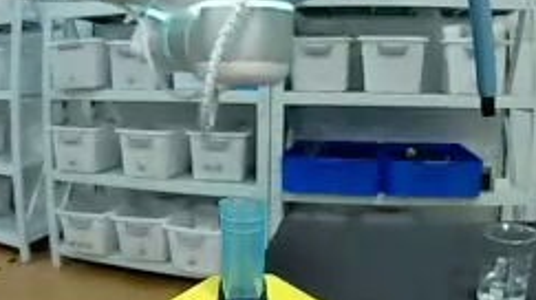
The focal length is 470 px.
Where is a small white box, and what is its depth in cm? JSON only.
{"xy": [391, 58], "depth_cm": 185.8}
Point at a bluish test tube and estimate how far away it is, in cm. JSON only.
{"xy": [243, 245], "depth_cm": 10.7}
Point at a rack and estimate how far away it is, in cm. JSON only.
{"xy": [12, 230], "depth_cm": 248.7}
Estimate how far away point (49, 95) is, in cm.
222.6
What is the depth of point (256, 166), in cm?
218.3
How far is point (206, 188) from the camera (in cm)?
208.1
